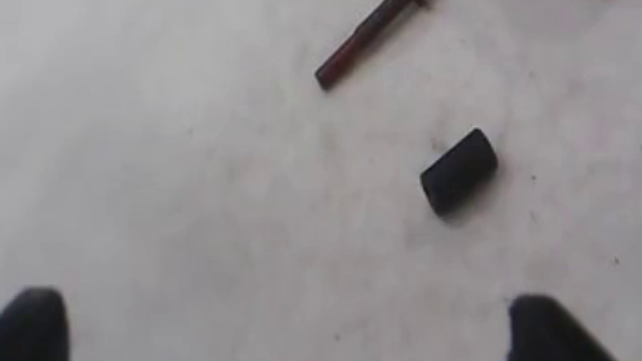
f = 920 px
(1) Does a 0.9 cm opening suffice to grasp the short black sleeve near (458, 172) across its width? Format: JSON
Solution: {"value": false}
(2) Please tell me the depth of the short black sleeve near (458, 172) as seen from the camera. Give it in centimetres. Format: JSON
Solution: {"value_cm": 37.5}
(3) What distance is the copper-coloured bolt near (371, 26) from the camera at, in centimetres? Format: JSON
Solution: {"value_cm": 42.6}
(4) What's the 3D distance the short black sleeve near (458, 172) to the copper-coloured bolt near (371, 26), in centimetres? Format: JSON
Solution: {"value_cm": 8.6}
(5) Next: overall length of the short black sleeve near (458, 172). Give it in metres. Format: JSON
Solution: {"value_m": 0.034}
